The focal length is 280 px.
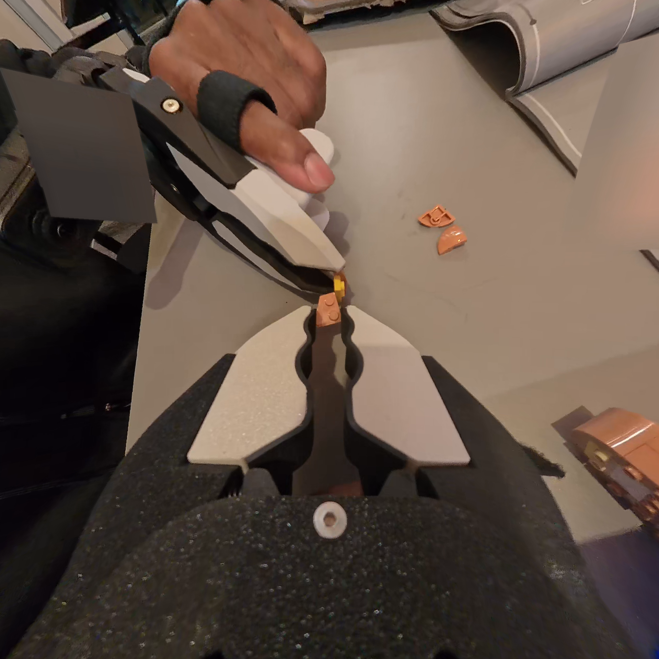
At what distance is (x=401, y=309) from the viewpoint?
16.5 centimetres

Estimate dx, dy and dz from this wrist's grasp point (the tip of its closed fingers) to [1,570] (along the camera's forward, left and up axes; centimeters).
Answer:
(1.1, 18.3, -14.4)

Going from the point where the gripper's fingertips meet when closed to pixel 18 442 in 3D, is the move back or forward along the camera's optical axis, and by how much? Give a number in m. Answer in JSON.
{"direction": "forward", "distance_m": 0.028}

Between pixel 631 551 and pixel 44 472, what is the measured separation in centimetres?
30.6

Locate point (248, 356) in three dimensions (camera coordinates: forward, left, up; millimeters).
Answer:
(94, 28, -9)

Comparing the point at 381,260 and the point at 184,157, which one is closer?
the point at 184,157

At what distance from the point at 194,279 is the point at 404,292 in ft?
0.562

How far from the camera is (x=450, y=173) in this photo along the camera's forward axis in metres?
0.187

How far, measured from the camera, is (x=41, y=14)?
1970 mm

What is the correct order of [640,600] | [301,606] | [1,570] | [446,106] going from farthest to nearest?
[446,106] > [1,570] > [640,600] > [301,606]

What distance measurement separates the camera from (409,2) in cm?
27.0

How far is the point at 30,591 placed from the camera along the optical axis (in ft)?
0.528

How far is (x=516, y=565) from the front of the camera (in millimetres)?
45

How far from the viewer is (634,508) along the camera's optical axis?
102 mm

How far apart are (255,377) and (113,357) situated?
0.736 ft

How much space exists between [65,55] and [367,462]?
0.245 m

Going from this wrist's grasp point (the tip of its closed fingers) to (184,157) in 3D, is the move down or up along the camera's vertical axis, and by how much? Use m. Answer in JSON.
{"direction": "up", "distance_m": 0.066}

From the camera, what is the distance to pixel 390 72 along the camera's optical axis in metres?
0.243

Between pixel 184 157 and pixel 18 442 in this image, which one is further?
pixel 18 442

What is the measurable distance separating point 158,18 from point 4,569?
11.417 feet

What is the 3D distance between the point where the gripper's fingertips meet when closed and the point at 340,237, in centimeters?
7.9

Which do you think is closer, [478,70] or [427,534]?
[427,534]

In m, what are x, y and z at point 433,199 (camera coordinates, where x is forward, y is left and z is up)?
(0.184, -0.069, 0.086)

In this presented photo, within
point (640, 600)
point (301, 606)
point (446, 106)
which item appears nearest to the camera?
point (301, 606)

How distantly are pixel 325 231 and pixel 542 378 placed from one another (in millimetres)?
160

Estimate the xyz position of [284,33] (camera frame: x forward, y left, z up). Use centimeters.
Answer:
(14.5, 2.4, 15.6)

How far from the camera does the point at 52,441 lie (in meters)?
0.186
